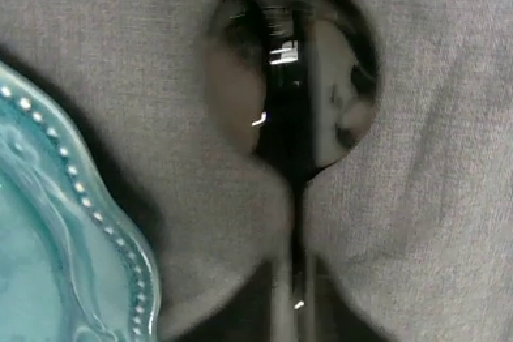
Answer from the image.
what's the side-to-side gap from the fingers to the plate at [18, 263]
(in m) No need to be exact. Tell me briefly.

Should be 0.09 m left.

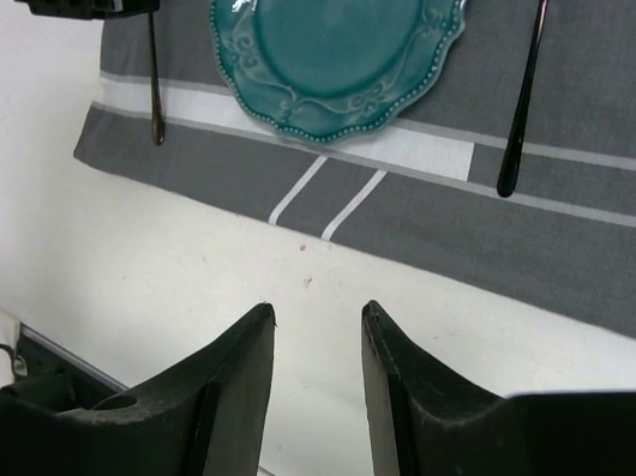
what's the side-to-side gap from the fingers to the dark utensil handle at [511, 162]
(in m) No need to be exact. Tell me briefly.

Should be 0.12 m right.

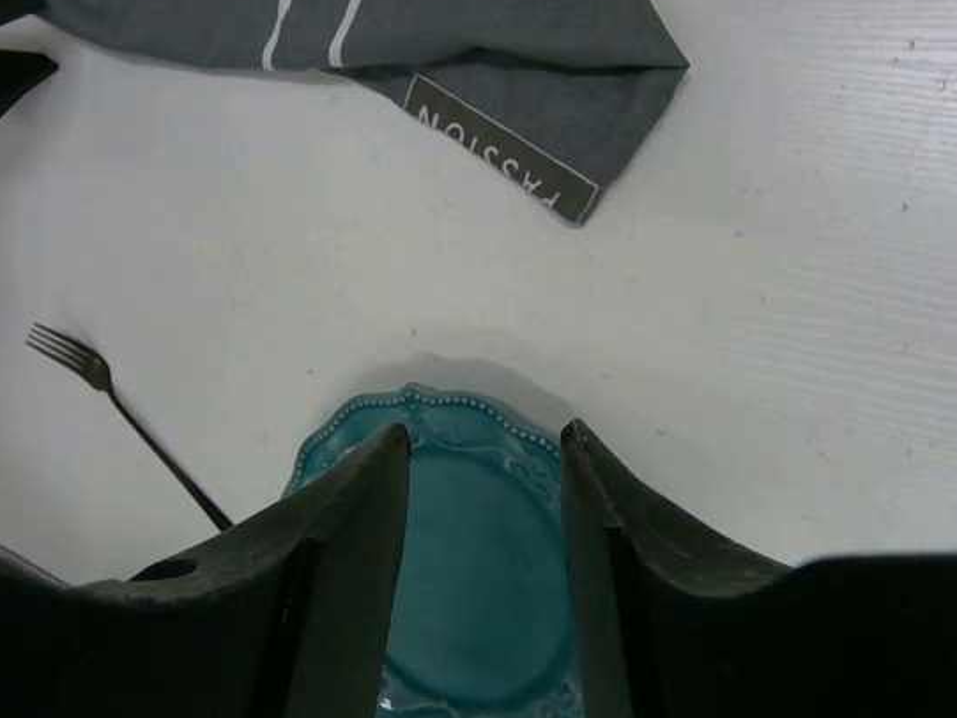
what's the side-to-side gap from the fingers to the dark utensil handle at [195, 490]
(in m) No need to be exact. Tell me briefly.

Should be 0.19 m left.

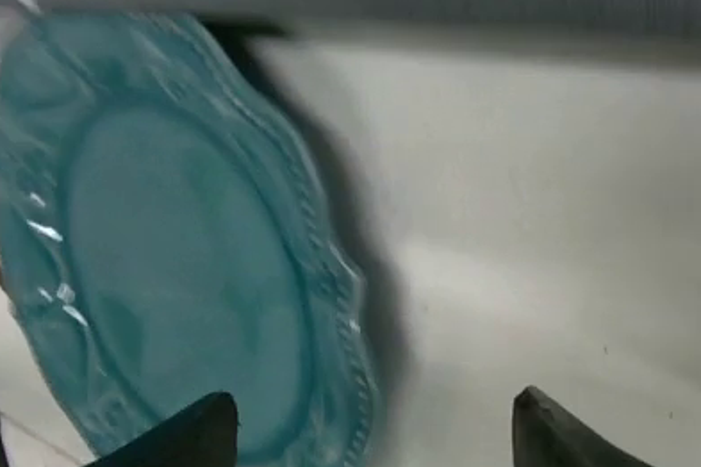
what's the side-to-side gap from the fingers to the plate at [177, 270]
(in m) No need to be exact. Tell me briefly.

Should be 0.07 m left.

